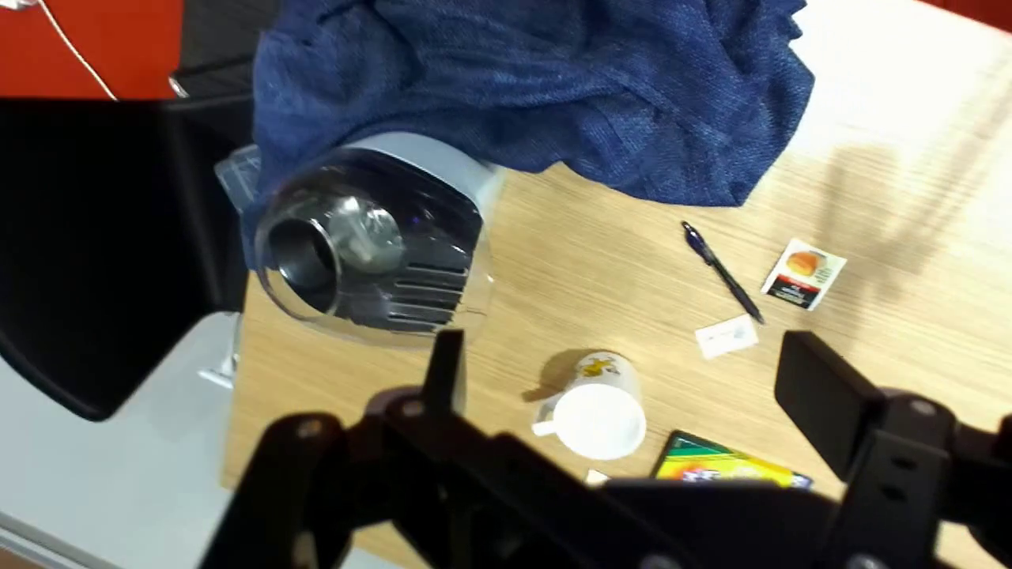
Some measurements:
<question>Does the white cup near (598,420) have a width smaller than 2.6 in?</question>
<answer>No</answer>
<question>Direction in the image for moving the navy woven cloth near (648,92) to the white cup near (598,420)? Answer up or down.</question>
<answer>Down</answer>
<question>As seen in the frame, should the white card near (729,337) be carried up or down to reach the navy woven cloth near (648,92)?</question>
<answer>Up</answer>
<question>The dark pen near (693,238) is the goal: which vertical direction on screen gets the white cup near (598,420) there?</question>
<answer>Up</answer>
